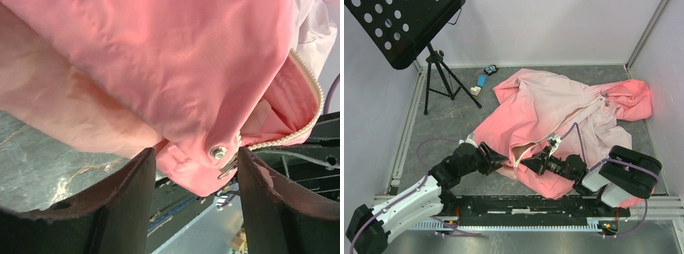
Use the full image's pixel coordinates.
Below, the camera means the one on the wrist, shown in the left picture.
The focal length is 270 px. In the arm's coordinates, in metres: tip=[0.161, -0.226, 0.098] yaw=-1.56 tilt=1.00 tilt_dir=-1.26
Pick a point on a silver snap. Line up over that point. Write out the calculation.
Silver snap: pixel (218, 152)
Where the gripper would land: (154, 135)
Error right in the image ≈ 0.019 m
Error up in the image ≈ -0.010 m
Image right, in the arm's axes = (cos(yaw), sin(yaw)) = (cos(-1.56), sin(-1.56)) = (0.011, -1.000)
Image up, in the arm's axes = (-sin(yaw), cos(yaw)) = (1.000, 0.011)
Move = error right · image right + error up · image up = 0.019 · (0.011, -1.000) + (-0.010) · (1.000, 0.011) = (-0.010, -0.019) m
Target = tip + move = (0.161, -0.226) + (-0.010, -0.019) = (0.151, -0.245) m
Distance to move = √((-0.010)² + (-0.019)²) = 0.021 m
Already lined up (within 0.02 m)? 0.021 ≥ 0.02, so no
